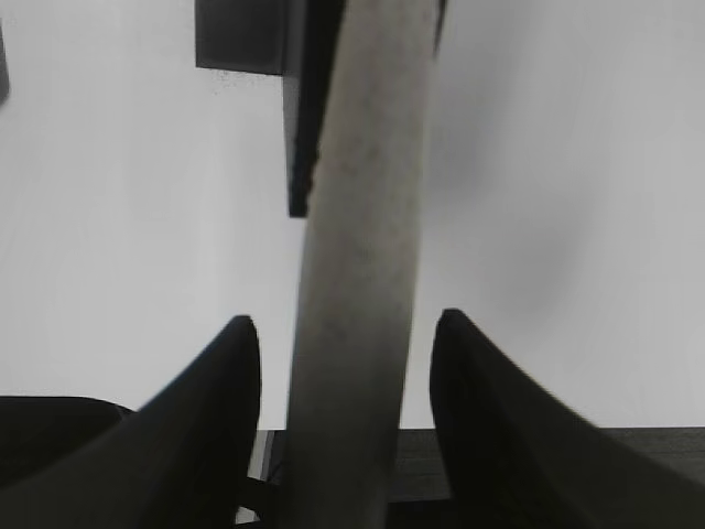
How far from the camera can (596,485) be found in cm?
6.4

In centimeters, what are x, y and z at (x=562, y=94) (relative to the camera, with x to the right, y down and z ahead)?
(8.2, -5.9, 21.5)

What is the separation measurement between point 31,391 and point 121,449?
8.91 inches

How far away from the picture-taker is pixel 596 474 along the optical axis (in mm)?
67

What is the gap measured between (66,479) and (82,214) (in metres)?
0.173

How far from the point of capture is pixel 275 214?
0.227m

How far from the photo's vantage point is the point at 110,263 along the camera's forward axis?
22.8 cm

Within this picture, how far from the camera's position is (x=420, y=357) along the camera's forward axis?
278 millimetres

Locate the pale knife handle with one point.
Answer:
(364, 220)

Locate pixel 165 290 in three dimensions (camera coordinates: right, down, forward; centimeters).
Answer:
(-8.3, 2.0, 23.8)

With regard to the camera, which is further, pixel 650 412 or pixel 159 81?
pixel 650 412

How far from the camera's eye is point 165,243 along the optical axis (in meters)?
0.227

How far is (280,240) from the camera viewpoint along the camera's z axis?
9.18 inches

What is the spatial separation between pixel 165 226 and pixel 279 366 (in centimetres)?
9.2

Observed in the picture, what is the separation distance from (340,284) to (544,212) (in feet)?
0.591

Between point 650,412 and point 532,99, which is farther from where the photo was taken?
point 650,412

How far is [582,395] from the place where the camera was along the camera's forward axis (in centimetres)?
30.9

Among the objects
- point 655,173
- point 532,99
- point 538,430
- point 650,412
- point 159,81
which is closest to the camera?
point 538,430
